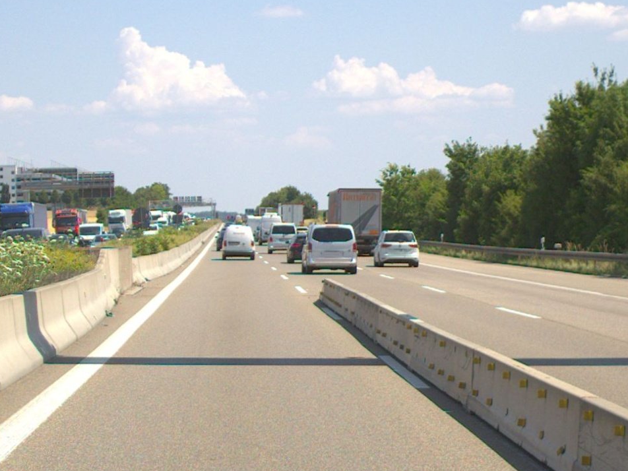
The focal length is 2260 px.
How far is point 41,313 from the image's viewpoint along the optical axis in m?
25.6

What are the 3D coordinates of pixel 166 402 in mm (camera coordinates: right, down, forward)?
(-1312, 1474, 20067)

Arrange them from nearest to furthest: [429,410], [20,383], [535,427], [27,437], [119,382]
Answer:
[535,427] → [27,437] → [429,410] → [20,383] → [119,382]

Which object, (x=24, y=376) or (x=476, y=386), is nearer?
(x=476, y=386)

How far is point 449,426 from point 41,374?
264 inches

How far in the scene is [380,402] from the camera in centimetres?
2048

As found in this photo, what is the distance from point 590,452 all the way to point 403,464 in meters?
1.76

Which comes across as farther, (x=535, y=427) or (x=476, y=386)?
(x=476, y=386)

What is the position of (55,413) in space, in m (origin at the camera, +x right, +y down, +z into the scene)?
(-2.16, 1.48, 18.88)

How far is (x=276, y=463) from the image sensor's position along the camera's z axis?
15.0 metres

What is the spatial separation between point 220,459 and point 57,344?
1133 centimetres

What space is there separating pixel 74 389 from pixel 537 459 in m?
7.39

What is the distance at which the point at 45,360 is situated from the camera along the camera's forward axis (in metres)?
24.4

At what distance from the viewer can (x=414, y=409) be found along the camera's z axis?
1957 centimetres

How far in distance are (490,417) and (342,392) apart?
9.93 ft

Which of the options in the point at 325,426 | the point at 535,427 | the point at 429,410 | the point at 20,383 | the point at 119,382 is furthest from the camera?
the point at 119,382

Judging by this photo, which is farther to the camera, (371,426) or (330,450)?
(371,426)

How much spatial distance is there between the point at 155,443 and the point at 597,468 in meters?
4.40

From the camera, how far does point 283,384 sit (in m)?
22.9

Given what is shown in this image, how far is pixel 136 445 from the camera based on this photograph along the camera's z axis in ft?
52.7

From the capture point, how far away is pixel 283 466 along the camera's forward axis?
1481 cm

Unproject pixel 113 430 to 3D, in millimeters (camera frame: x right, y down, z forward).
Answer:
(-1547, 1490, 17369)

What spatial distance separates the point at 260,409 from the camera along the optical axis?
19.4 metres
